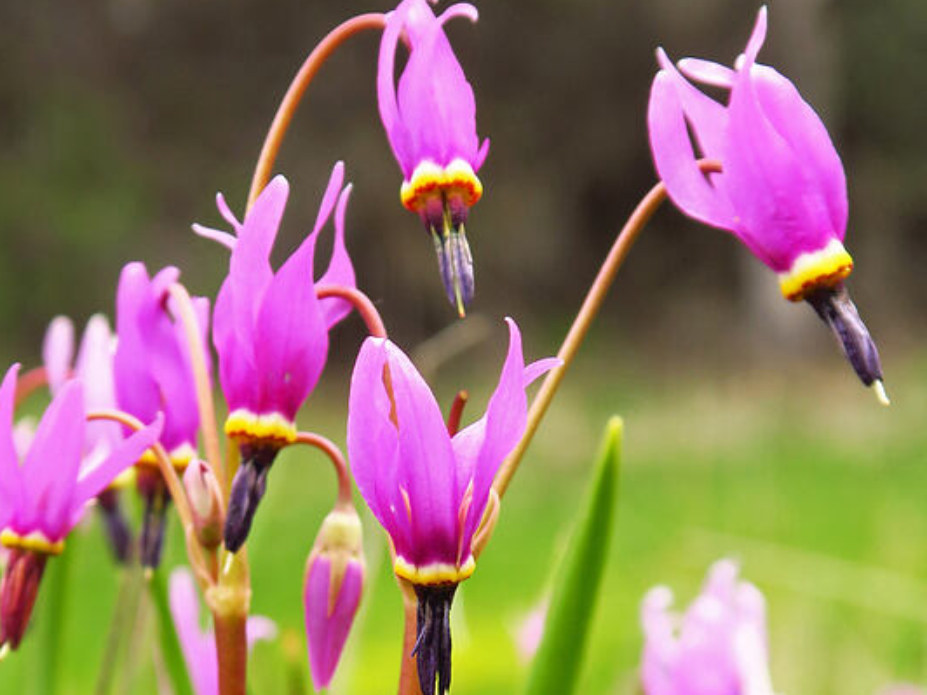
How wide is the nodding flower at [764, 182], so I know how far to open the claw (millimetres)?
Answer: 9 mm
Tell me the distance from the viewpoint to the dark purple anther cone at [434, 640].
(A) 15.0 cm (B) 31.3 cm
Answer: A
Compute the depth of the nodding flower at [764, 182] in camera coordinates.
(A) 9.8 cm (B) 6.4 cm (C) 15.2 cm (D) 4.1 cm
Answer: C
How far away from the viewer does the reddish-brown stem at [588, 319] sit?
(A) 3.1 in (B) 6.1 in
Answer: B
